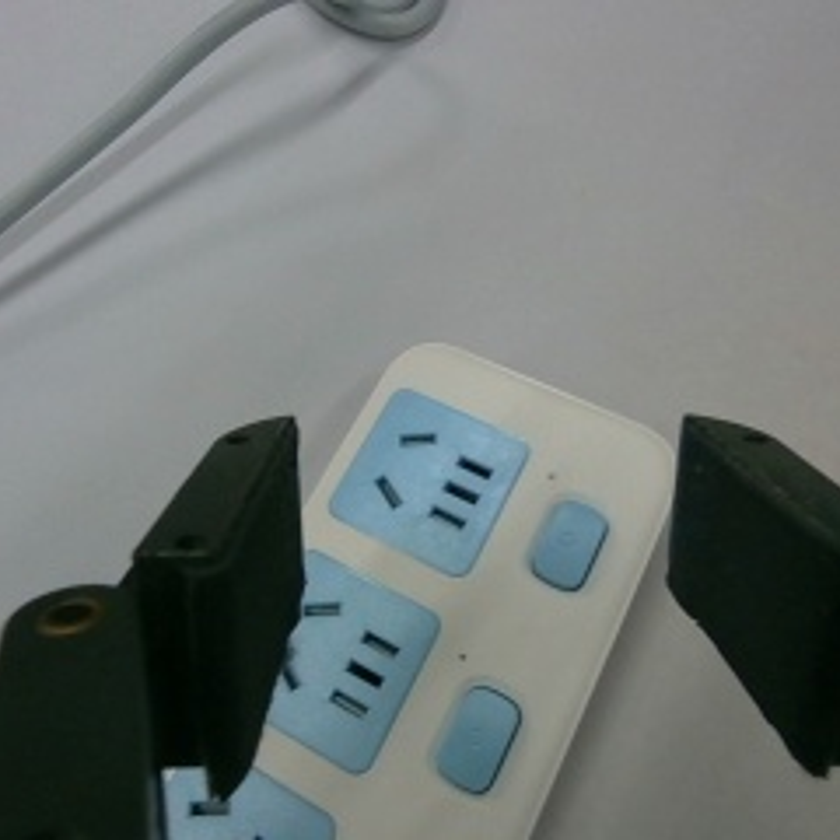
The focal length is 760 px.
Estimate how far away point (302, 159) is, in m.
0.246
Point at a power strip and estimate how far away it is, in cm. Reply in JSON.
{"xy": [484, 512], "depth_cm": 16.3}
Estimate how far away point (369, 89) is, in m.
0.256
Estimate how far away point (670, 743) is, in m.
0.167
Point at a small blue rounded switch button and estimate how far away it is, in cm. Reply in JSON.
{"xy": [572, 533], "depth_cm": 15.9}
